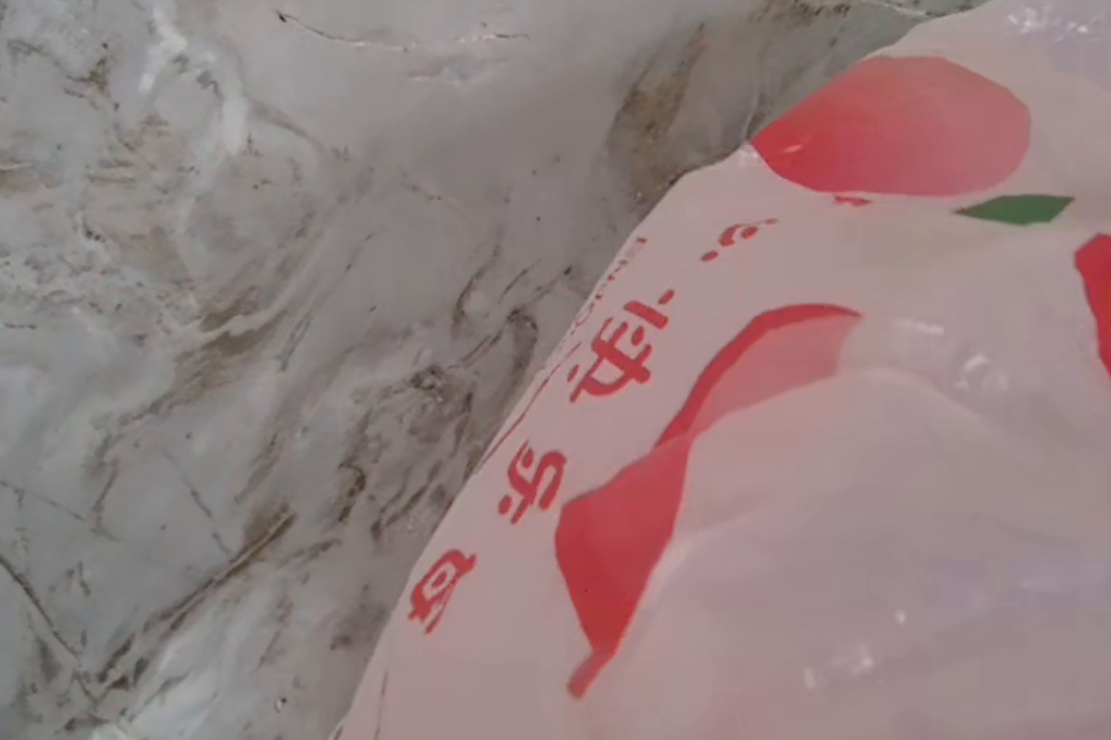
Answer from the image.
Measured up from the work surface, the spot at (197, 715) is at 0.000 m.
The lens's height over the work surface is 0.332 m.
